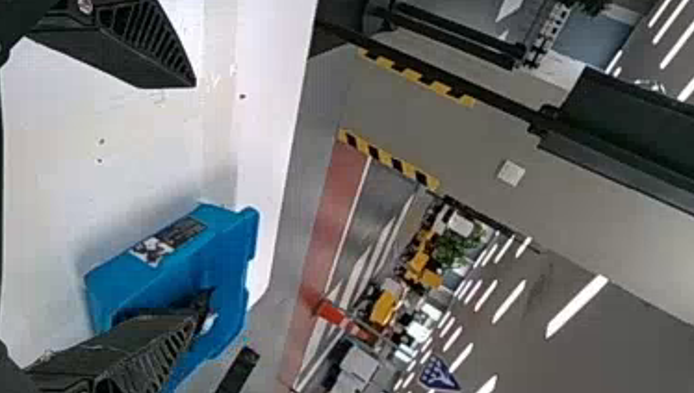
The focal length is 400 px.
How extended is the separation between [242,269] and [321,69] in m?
1.83

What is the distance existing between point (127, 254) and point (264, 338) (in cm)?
368.0

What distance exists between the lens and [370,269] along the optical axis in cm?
708.4

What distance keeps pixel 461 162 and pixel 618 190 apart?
0.84 metres

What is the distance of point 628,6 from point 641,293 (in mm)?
10342

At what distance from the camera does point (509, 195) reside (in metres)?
2.44

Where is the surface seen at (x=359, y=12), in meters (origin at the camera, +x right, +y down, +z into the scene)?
(0.067, -1.064, 2.320)

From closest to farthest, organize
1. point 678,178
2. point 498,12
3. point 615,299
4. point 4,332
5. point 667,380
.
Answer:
point 4,332 < point 678,178 < point 667,380 < point 615,299 < point 498,12

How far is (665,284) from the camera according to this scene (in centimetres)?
221.0

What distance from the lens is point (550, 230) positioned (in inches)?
94.65

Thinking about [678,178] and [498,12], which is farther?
[498,12]

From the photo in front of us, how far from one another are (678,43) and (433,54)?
20.329ft

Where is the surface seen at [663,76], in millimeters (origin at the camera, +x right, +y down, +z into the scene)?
(4818, -1827, 6176)

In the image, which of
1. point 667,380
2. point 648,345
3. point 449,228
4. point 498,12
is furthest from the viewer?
point 449,228

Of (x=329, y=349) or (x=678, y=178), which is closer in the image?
(x=678, y=178)

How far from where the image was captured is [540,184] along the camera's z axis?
2.32 m

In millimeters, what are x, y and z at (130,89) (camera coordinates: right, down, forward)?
(-204, -101, 374)

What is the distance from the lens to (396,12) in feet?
8.58

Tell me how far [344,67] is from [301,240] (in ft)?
5.10

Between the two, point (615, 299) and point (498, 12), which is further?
point (498, 12)

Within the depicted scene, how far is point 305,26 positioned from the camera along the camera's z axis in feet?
1.84

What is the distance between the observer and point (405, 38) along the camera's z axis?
2.68m

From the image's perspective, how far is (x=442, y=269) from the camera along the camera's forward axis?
33.103 feet
